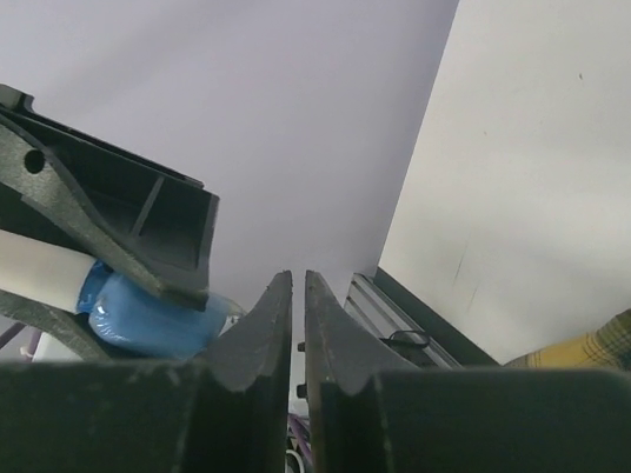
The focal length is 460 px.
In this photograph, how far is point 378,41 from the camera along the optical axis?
729 mm

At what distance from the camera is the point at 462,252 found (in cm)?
52.6

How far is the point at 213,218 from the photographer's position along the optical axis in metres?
0.18

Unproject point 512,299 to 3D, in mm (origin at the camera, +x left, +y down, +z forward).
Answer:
(-184, 59, 434)

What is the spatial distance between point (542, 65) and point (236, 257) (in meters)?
0.51

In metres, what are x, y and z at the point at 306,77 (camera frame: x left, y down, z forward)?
(0.014, -0.251, 0.716)

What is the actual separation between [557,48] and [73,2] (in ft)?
2.01

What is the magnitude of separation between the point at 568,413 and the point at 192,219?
157mm

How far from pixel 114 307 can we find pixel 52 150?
0.08 metres

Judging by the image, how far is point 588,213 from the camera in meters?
0.37

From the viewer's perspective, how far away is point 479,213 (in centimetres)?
51.0

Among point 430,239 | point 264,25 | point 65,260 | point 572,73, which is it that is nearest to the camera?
point 65,260

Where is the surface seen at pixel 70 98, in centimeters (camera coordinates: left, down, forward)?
(35.4, -19.9, 64.4)

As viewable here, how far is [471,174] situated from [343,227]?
0.29 metres

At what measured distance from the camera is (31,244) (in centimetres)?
12.3

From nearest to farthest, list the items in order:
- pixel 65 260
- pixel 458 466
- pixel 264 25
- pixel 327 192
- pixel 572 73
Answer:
pixel 458 466 < pixel 65 260 < pixel 572 73 < pixel 264 25 < pixel 327 192

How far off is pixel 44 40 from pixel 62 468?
749mm

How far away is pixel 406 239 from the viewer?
0.66 m

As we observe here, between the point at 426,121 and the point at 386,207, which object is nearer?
the point at 426,121

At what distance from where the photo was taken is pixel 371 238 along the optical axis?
806 millimetres

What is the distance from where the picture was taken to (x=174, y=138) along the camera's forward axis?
2.268ft

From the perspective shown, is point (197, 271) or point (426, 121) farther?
point (426, 121)

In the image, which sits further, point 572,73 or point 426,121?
point 426,121
